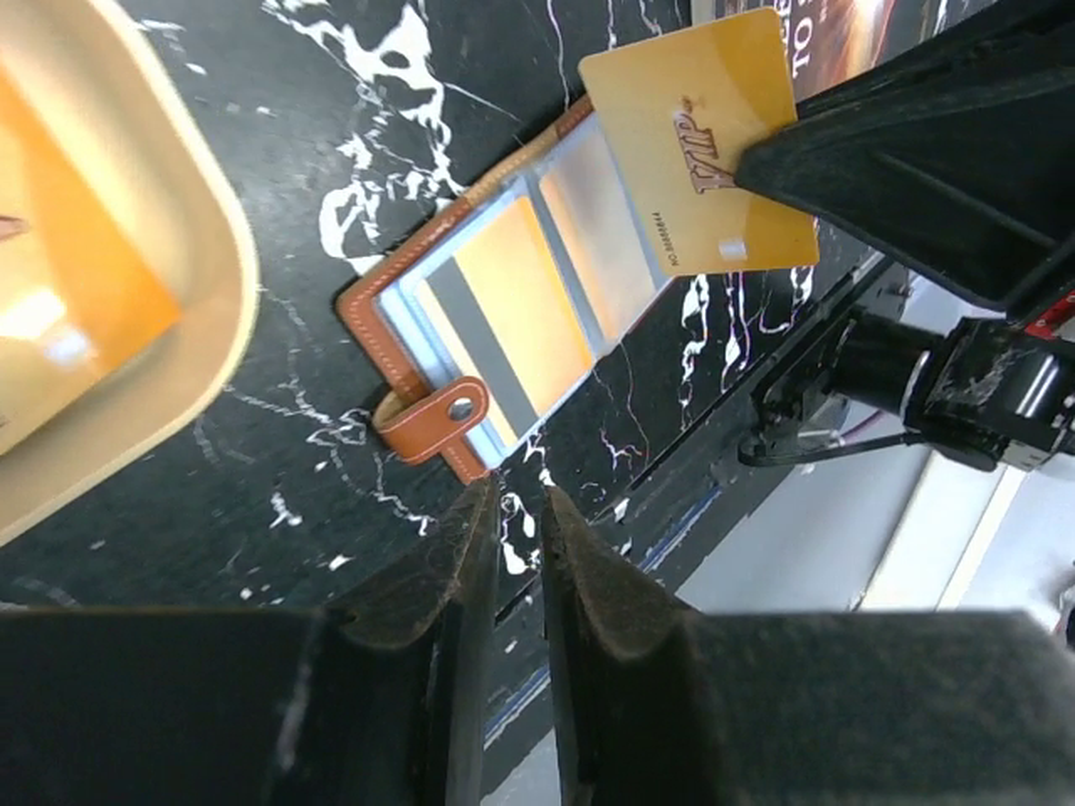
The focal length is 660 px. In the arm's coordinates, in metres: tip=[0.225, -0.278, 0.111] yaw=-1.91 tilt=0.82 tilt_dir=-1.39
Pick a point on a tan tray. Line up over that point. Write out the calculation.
Tan tray: pixel (94, 79)
Spot straight below the gripper: (321, 362)
Offset right in the image: about -0.044 m
Offset up in the image: about 0.083 m
Image right, in the arm's axes = (cos(yaw), sin(yaw)) = (cos(-1.91), sin(-1.91)) = (-0.333, -0.943)
Image up, in the arm's axes = (-sin(yaw), cos(yaw)) = (0.943, -0.333)
Move = offset right * image right + offset up * image up = -0.044 * (-0.333, -0.943) + 0.083 * (0.943, -0.333) = (0.093, 0.014) m
New position = tip + move = (0.225, -0.278) + (0.093, 0.014) = (0.318, -0.264) m
Distance to move = sqrt(0.093^2 + 0.014^2) = 0.094 m
Already lined up (within 0.02 m)? 0.094 >= 0.02, so no
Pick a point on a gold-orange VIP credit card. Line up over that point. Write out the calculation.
Gold-orange VIP credit card: pixel (689, 96)
Spot straight below the gripper: (321, 362)
Offset right in the image: about 0.086 m
Offset up in the image: about 0.077 m
Image right, in the arm's axes = (cos(yaw), sin(yaw)) = (cos(-1.91), sin(-1.91)) = (-0.333, -0.943)
Image up, in the arm's axes = (-sin(yaw), cos(yaw)) = (0.943, -0.333)
Move = offset right * image right + offset up * image up = 0.086 * (-0.333, -0.943) + 0.077 * (0.943, -0.333) = (0.044, -0.107) m
New position = tip + move = (0.225, -0.278) + (0.044, -0.107) = (0.269, -0.385) m
Distance to move = sqrt(0.044^2 + (-0.107)^2) = 0.116 m
Already lined up (within 0.02 m)? 0.116 >= 0.02, so no
